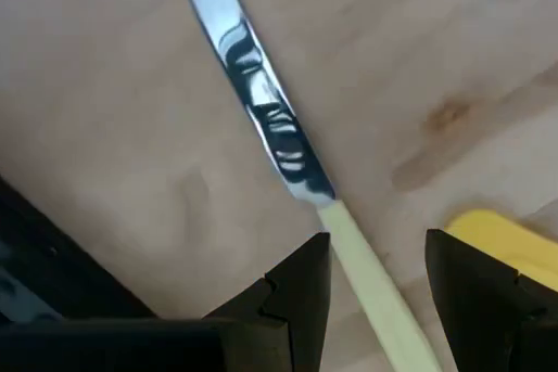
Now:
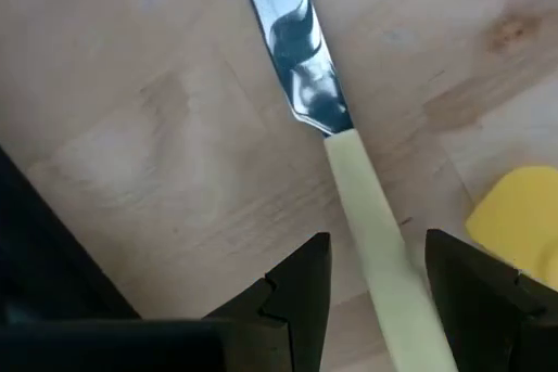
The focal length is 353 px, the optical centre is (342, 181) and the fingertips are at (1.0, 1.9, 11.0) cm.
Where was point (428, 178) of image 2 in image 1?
[399, 226]
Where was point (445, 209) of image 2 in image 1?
[414, 245]
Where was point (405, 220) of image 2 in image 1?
[385, 254]
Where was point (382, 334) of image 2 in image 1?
[378, 340]
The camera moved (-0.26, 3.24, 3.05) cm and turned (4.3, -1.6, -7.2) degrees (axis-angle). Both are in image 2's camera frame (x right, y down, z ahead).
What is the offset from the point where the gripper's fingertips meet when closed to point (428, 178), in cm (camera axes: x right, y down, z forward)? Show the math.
Same point in image 1: (399, 226)
Lens distortion: small
Corrected for the turn = (399, 226) rotated by (-4.3, 1.6, 7.2) degrees = (402, 261)
Shift in y = 261 - 178 = 83 px
Pixels from centre = 261 - 181 = 80 px
Depth = (focal length · move down - pixels from centre · move ahead) / shift = (353 · 3.24 - 80 · 3.05) / 83 = (1143.72 - 244) / 83 = 899.72 / 83 = 10.8 cm
Right of the camera = (x - centre x) · depth / focal length = (428 - 342) · 10.8 / 353 = 2.6 cm
Down from the camera = (y - centre y) · depth / focal length = (178 - 181) · 10.8 / 353 = -0.1 cm
Offset = (right, down, depth) - fingertips = (2.6, -0.1, 10.8) - (1.0, 1.9, 11.0) = (1.6, -2.0, -0.2) cm
Between the fingers? no
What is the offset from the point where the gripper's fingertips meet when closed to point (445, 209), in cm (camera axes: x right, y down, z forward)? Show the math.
Same point in image 1: (414, 245)
Lens distortion: small
Corrected for the turn = (414, 245) rotated by (-4.3, 1.6, 7.2) degrees = (415, 283)
Shift in y = 283 - 209 = 74 px
Pixels from centre = 283 - 181 = 102 px
Depth = (focal length · move down - pixels from centre · move ahead) / shift = (353 · 3.24 - 102 · 3.05) / 74 = (1143.72 - 311.1) / 74 = 832.62 / 74 = 11.3 cm
Right of the camera = (x - centre x) · depth / focal length = (445 - 342) · 11.3 / 353 = 3.3 cm
Down from the camera = (y - centre y) · depth / focal length = (209 - 181) · 11.3 / 353 = 0.9 cm
Offset = (right, down, depth) - fingertips = (3.3, 0.9, 11.3) - (1.0, 1.9, 11.0) = (2.3, -1.0, 0.3) cm
Between the fingers? maybe
